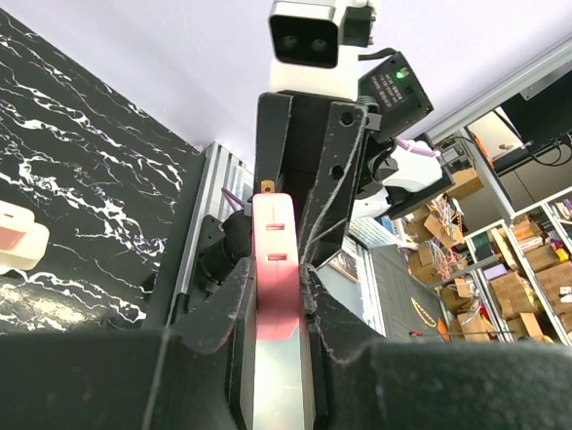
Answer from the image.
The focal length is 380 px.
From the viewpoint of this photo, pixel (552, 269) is 335.3 cm away.
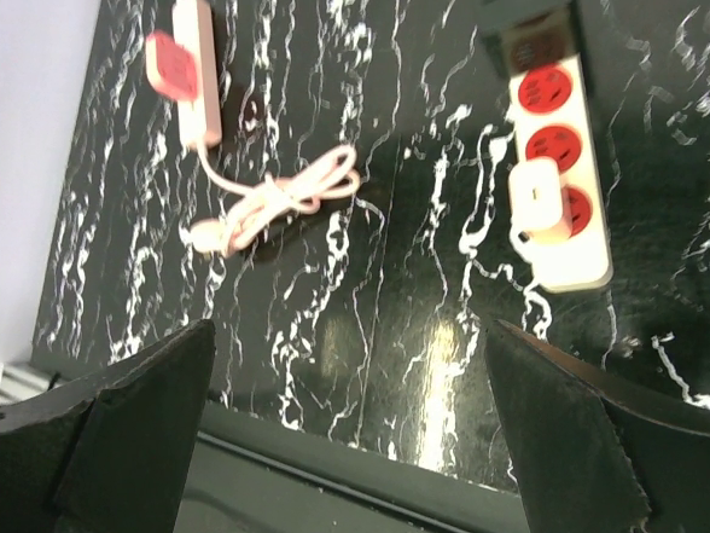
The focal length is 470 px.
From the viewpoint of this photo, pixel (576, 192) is 30.9 cm away.
